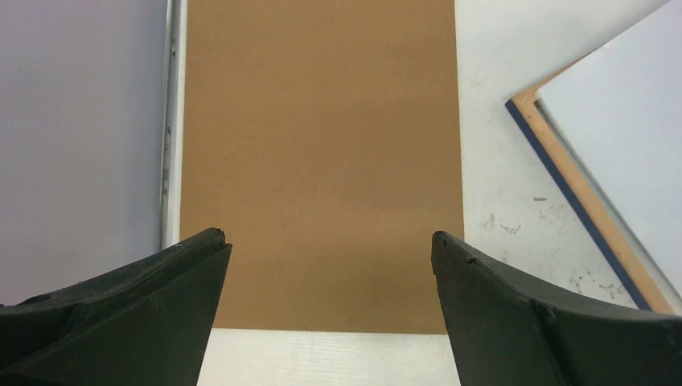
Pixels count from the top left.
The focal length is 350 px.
Depth-wise, along the approach, the brown backing board located at 524,100 lies in front of the fingers by 21cm.
Measured sideways from the fingers, the position of the brown backing board located at 524,100 is 19cm right.
